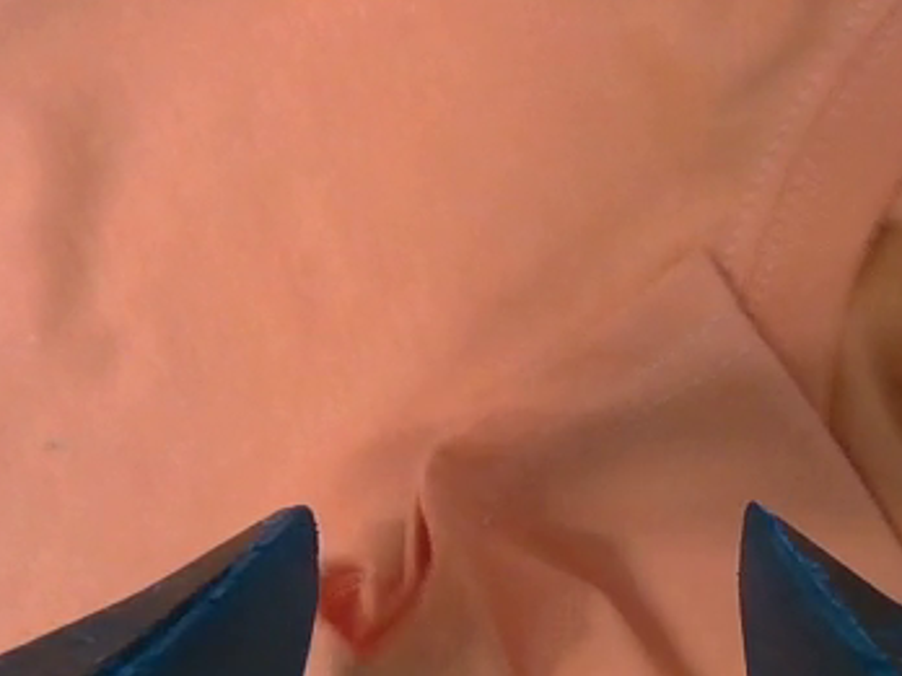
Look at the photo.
How much more forward travel do the fingers need to be level with the orange t-shirt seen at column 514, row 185? (in cm) Digits only.
7.4
